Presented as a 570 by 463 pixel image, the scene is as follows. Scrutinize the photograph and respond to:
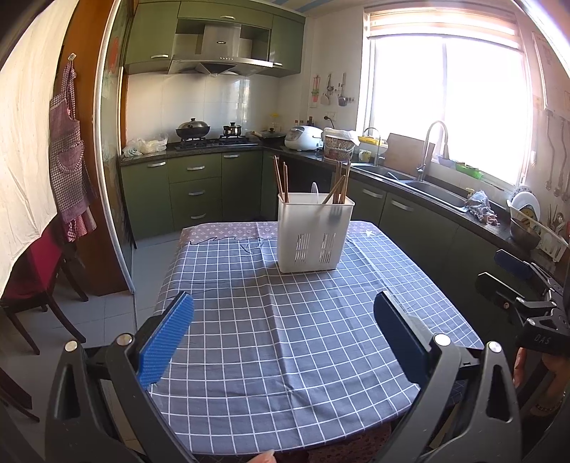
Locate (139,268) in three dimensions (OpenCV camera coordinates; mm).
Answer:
(-1119, 277, 1435)

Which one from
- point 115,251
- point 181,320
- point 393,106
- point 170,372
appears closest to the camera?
point 181,320

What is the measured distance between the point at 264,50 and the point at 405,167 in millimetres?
1753

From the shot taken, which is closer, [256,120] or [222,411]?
[222,411]

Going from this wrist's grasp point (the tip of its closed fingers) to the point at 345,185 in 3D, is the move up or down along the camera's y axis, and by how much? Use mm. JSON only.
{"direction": "up", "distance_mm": 133}

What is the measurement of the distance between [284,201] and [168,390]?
373 mm

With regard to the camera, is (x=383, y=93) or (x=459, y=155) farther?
(x=383, y=93)

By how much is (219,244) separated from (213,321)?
246 millimetres

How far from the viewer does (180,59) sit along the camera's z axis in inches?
47.03

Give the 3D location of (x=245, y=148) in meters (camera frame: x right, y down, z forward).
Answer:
(-0.329, -0.748, 1.811)

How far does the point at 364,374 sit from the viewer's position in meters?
0.253

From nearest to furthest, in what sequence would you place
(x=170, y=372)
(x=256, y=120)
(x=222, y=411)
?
(x=222, y=411)
(x=170, y=372)
(x=256, y=120)

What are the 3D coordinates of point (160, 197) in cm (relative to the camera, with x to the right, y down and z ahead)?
(-101.4, -29.5, 159.0)

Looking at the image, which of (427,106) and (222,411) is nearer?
(222,411)

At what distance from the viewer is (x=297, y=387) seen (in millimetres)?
236

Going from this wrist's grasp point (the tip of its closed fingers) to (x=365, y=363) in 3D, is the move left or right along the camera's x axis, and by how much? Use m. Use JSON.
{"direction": "right", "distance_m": 0.123}

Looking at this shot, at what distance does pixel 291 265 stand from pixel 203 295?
0.185 meters

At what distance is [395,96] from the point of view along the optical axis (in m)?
1.347

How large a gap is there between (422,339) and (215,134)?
2.423 m

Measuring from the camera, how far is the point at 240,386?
0.757ft

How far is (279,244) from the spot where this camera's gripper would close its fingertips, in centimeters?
31.4

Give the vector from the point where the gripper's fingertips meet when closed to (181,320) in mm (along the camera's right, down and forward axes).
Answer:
(-50, 8, -37)

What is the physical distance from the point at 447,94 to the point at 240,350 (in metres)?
1.803

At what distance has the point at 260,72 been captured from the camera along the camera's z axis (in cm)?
193.8

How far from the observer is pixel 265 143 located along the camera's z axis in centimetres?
197.6

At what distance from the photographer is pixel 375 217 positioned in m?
1.082

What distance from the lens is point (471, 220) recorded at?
25.54 inches
